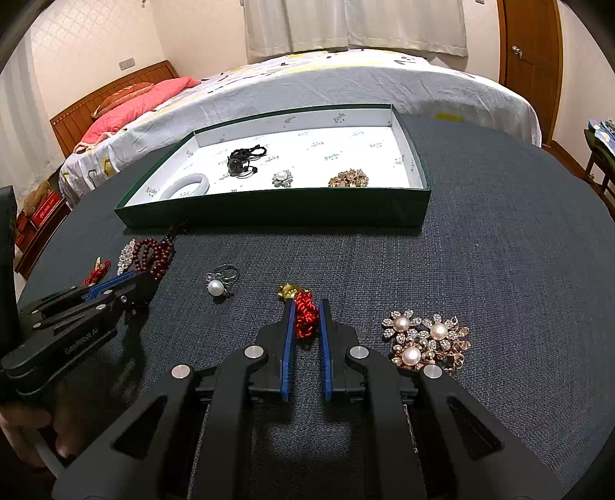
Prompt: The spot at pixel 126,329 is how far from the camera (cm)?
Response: Its depth is about 14.6 centimetres.

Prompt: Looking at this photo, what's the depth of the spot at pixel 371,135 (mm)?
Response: Maybe 279 millimetres.

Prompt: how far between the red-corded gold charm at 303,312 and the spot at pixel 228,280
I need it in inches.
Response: approx 2.7 inches

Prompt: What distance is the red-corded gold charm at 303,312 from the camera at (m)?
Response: Depth: 0.123 metres.

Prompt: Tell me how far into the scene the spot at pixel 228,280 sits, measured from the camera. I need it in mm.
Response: It's 163 millimetres away.

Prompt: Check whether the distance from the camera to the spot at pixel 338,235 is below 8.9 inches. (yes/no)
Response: yes

